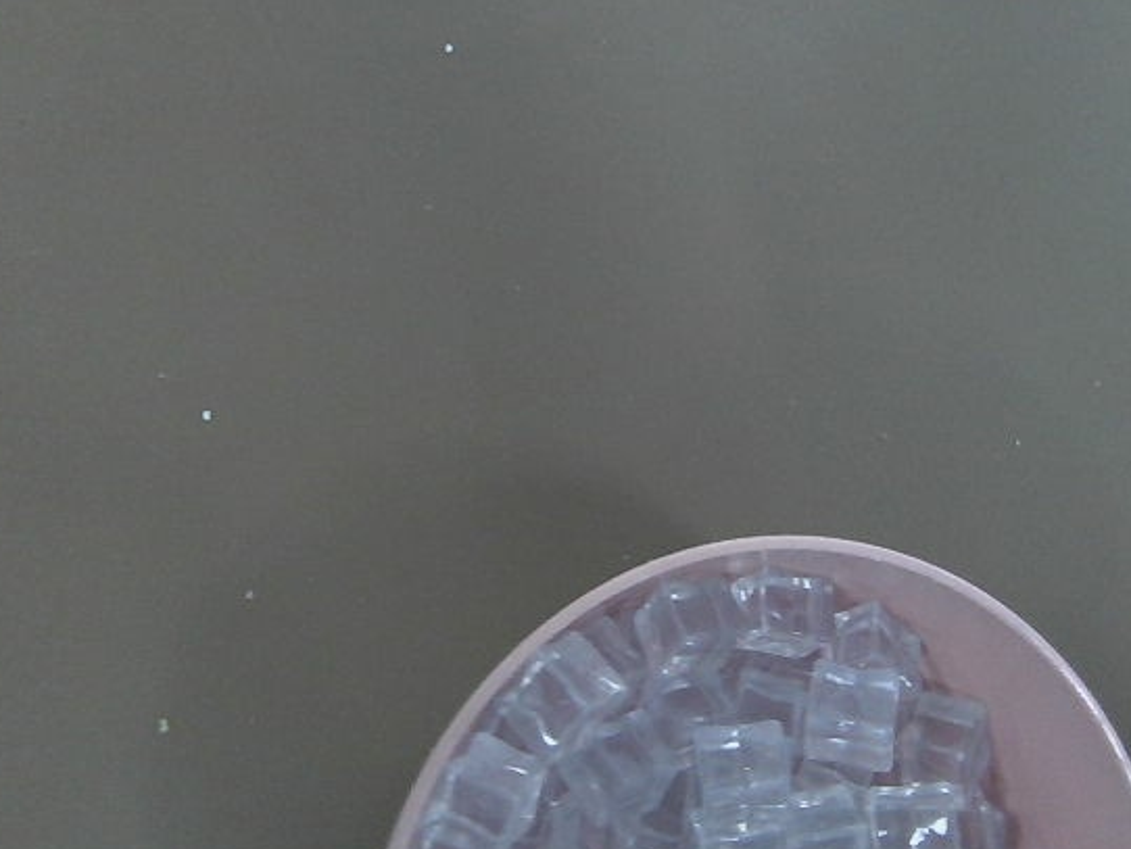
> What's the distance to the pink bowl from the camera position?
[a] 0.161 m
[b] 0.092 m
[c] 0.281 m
c
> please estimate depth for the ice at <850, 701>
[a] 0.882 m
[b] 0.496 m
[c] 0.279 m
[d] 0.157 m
c
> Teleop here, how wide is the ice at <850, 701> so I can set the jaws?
0.024 m.
